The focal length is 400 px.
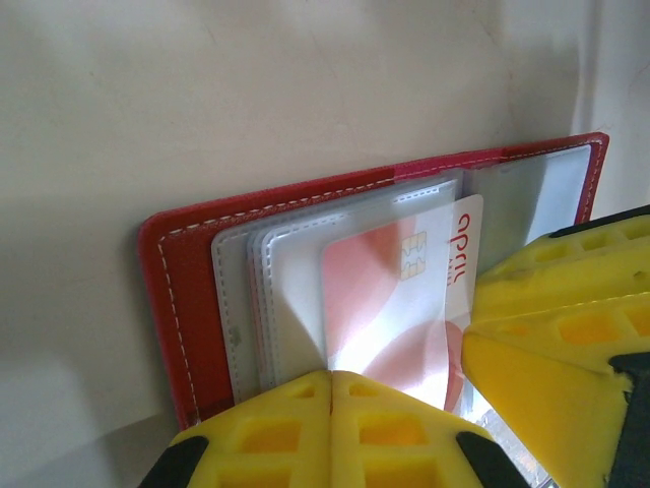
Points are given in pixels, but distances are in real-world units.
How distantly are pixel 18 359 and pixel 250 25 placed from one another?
0.220 feet

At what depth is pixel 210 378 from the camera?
79mm

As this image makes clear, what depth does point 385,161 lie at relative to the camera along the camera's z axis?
9.6cm

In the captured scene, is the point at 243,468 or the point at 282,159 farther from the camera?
the point at 282,159

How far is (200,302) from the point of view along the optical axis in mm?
73

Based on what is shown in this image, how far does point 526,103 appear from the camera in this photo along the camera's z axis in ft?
0.401

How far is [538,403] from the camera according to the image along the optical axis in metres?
0.085

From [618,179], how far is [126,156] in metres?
0.204

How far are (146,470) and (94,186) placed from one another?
0.061m

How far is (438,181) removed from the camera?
0.098 metres

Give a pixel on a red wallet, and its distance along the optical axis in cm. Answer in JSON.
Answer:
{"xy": [168, 295], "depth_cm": 7.0}

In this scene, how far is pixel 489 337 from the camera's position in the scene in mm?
97

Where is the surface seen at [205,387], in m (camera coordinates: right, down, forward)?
(-0.024, 0.029, 0.079)

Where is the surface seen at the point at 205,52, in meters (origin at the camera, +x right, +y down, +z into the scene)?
(-0.020, -0.032, 0.066)

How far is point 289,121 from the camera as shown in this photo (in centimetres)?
7.8

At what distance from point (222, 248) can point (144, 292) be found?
17 mm

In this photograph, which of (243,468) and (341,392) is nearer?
(243,468)
